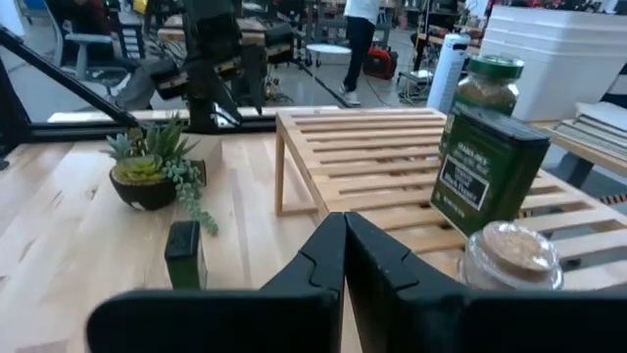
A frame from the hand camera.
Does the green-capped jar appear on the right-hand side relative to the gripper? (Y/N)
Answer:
Y
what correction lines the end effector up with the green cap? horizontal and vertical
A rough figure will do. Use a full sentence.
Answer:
To center the green cap on the tool axis, the gripper moves 0.15 m right and 0.05 m up.
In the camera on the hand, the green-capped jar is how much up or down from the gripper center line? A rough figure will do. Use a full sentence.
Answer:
To line the gripper up with the green-capped jar in its own frame, it must move 0.03 m up.
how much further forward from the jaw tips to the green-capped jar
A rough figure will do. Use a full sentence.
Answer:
Only counting the approach direction, the green-capped jar is forward of the fingertip plane by 0.20 m.
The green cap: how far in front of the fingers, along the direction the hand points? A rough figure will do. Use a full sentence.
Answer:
To be level with the green cap, the gripper must still advance 0.20 m.
